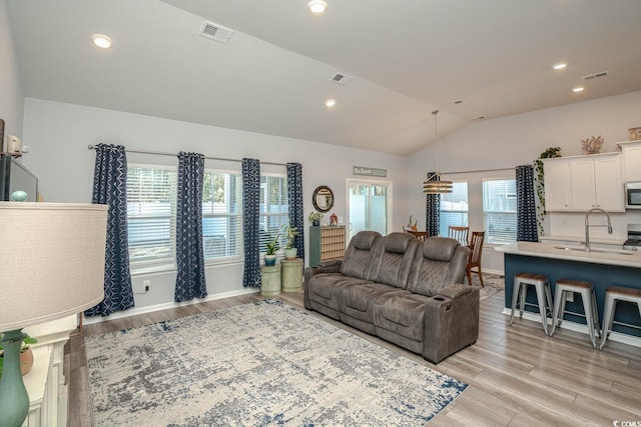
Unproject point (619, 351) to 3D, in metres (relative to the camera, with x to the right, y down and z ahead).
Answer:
(3.15, 1.46, 3.23)

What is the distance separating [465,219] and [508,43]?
15.6ft

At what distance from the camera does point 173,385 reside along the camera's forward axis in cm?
264

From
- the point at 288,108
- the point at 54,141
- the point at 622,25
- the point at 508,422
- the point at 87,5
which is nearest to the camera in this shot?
the point at 508,422

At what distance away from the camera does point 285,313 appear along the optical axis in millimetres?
4391

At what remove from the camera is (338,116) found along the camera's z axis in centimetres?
557

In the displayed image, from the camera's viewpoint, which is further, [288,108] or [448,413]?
[288,108]

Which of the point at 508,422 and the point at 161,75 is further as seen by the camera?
the point at 161,75

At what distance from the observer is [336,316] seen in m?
4.05

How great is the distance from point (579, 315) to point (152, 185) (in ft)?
19.6

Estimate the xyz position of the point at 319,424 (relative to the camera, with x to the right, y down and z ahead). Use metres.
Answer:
(0.00, 1.49, 2.16)

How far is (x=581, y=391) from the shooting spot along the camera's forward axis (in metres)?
2.54

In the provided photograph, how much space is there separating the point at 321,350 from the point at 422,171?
6.29 metres

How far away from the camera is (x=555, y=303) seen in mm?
3592

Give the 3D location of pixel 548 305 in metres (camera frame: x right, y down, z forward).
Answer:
(2.93, 1.19, 3.94)

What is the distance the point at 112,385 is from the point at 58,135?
3.14 meters

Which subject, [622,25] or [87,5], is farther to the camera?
[622,25]

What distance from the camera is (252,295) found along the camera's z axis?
5359mm

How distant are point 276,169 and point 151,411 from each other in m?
4.28

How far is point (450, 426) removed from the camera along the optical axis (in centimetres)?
213

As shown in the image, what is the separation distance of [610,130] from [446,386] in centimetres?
582

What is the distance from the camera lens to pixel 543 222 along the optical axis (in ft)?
20.5

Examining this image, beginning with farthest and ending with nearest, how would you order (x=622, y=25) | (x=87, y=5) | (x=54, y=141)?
(x=54, y=141), (x=622, y=25), (x=87, y=5)
